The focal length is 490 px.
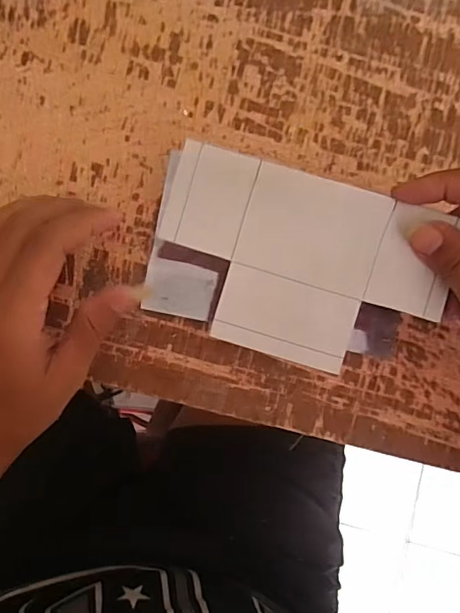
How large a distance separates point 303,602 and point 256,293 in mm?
331

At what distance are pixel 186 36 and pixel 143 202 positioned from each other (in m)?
0.115

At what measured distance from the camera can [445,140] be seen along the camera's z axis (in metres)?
0.368

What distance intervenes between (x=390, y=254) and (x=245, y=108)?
0.462 ft

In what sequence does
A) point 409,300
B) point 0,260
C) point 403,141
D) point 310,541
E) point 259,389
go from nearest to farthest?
point 0,260
point 409,300
point 259,389
point 403,141
point 310,541

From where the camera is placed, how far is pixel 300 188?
0.295 metres

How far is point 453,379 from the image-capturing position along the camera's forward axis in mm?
346

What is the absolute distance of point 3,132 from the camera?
0.317 metres

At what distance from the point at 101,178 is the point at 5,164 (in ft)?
0.202

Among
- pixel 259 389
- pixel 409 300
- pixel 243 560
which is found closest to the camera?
pixel 409 300

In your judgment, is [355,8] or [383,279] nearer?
[383,279]

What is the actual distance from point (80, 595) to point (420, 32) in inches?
18.76

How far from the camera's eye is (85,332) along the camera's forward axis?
26.1 cm

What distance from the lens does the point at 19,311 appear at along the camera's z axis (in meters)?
0.235

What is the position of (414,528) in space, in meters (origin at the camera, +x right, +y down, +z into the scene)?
(0.443, 0.542, 1.164)

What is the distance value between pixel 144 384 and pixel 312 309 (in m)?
0.117

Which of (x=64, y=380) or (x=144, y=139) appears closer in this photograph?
(x=64, y=380)

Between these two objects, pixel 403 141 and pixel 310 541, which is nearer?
pixel 403 141

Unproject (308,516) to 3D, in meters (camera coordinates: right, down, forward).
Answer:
(0.079, 0.214, 0.478)

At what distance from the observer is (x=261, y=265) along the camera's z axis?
0.962 ft

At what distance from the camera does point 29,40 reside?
328 millimetres

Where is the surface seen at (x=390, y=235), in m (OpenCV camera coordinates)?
(0.091, -0.039, 0.297)

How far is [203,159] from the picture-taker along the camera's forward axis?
11.54 inches
